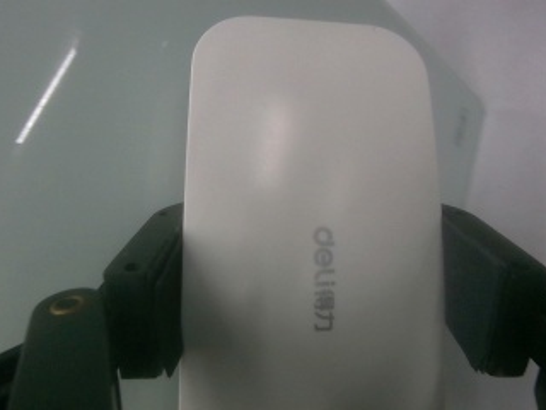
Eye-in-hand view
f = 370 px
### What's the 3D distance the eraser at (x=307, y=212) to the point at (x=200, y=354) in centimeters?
about 3.9 cm

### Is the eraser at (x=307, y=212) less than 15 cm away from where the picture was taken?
yes

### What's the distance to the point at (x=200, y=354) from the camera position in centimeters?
about 8.0 cm

